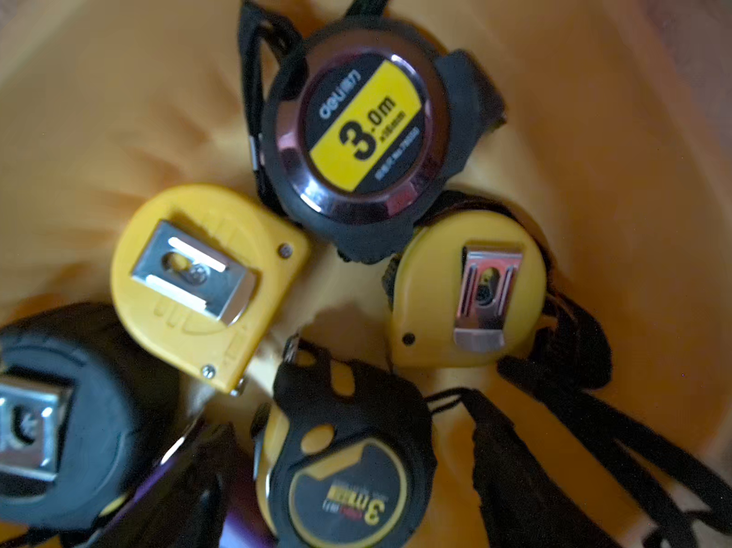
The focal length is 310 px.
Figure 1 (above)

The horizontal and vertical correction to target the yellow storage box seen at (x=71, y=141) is eight centimetres to the left and eight centimetres up.
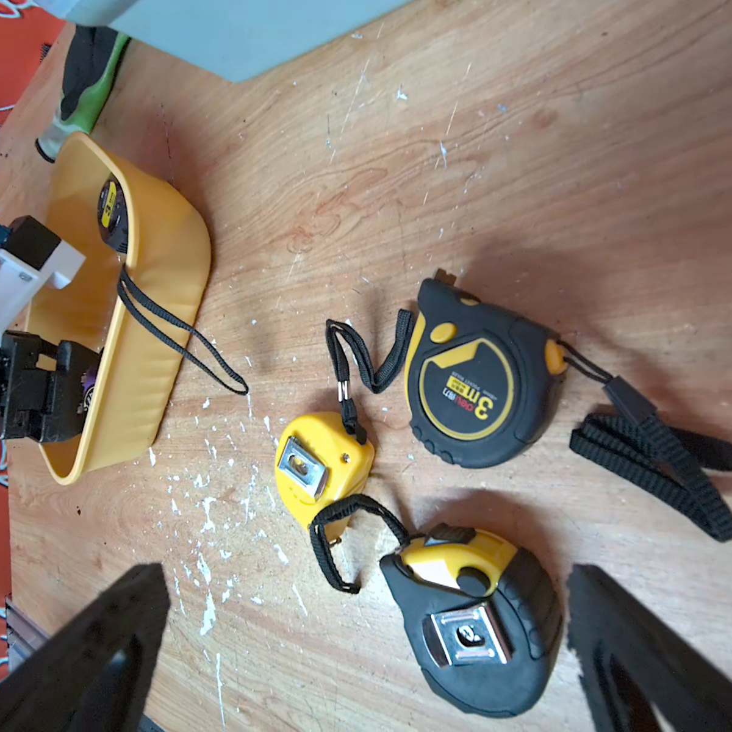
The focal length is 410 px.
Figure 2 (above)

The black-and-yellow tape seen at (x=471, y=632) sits nine centimetres from the gripper's fingertips.
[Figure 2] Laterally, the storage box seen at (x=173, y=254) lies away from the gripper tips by fourteen centimetres to the left.
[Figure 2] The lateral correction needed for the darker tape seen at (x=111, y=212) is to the left.
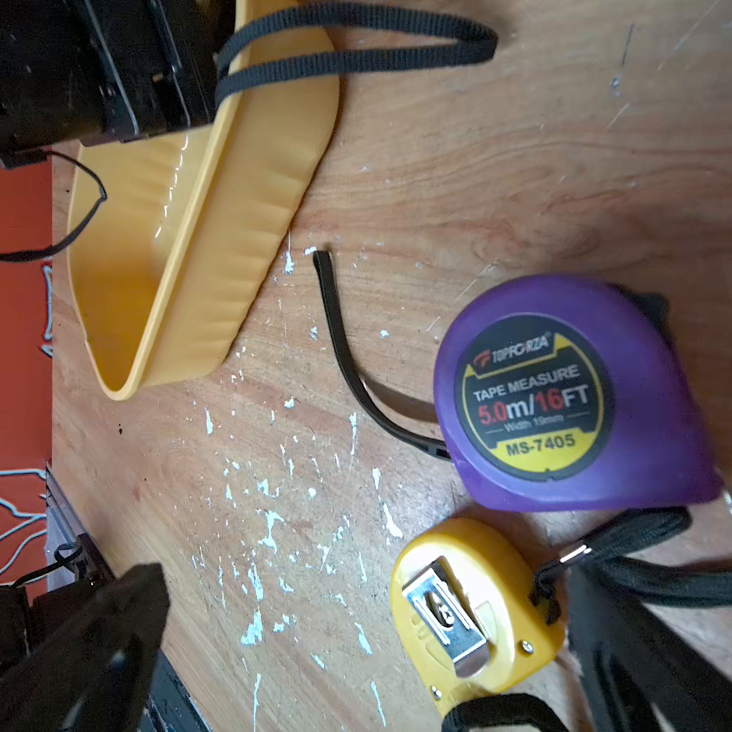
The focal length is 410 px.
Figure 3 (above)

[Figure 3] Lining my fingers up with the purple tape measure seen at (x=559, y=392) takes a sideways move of five centimetres to the right.
